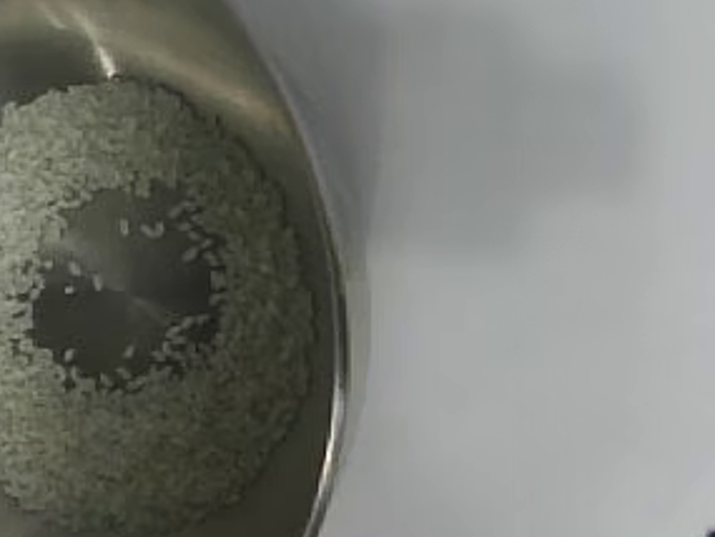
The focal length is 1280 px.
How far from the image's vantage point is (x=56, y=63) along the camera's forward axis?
14.68 inches

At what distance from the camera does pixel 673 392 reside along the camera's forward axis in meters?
0.33

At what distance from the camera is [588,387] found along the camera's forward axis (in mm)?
335

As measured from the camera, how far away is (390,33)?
1.155 feet

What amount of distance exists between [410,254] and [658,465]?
0.280 ft

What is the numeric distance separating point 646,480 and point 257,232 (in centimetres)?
12.5

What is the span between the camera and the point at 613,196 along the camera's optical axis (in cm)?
33.3

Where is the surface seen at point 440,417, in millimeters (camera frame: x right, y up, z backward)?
(22, -41, -348)

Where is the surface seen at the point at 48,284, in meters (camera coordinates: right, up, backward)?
(-0.091, -0.005, -0.380)

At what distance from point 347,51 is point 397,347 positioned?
0.08 metres

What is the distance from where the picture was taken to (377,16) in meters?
0.35

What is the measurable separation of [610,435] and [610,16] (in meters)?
0.11

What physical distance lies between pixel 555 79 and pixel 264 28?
0.08 m

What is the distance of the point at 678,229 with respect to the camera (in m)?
0.33

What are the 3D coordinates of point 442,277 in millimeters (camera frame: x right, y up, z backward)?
(23, -2, -347)

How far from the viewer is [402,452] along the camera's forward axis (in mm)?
351

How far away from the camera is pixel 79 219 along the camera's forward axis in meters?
0.38

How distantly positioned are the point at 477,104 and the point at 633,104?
40 millimetres
